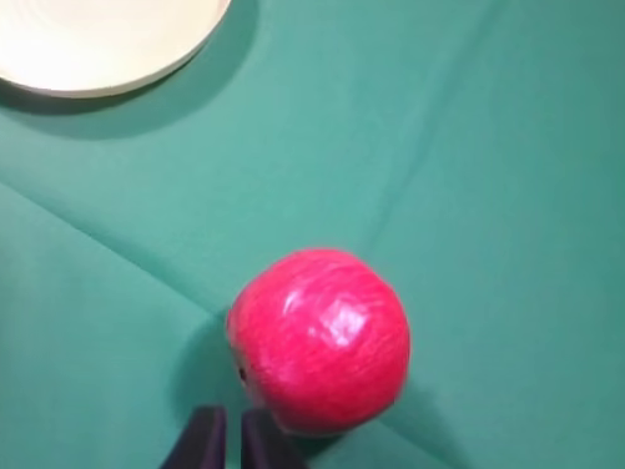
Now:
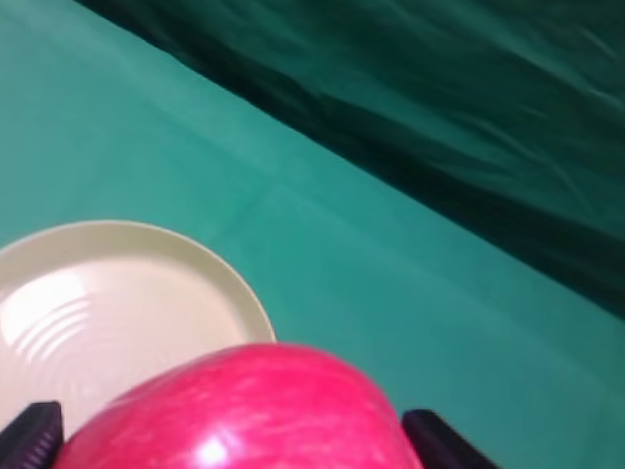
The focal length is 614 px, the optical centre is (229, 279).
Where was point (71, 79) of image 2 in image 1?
out of view
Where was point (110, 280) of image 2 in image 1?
out of view
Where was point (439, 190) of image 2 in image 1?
out of view
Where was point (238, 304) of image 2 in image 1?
out of view
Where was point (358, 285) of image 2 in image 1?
out of view
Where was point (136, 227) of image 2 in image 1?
out of view
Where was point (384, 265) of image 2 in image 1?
out of view
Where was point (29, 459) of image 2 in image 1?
on the gripper
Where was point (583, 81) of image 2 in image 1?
out of view
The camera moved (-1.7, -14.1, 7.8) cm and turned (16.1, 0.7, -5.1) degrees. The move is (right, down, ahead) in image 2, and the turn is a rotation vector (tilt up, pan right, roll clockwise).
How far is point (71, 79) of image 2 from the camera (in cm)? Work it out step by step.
Same point in image 1: out of view, so can't triangulate
Estimated depth ≈ 44.8 cm
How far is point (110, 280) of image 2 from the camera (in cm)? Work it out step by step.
Same point in image 1: out of view, so can't triangulate
Estimated depth ≈ 35.3 cm
